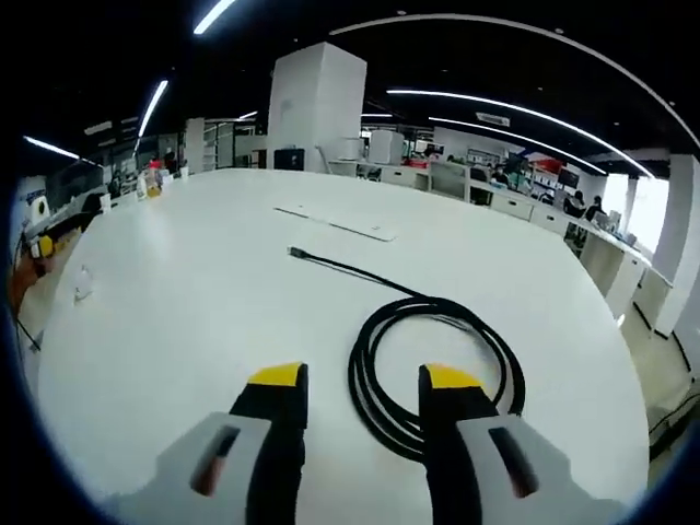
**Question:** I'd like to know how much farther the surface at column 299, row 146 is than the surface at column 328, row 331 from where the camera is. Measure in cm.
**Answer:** 262.2cm

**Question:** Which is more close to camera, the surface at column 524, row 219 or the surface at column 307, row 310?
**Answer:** The surface at column 307, row 310

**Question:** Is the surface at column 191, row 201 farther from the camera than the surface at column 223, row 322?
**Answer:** Yep

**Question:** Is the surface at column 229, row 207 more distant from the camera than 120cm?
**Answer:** Nope

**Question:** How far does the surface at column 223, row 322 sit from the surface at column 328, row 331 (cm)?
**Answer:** 9.9cm

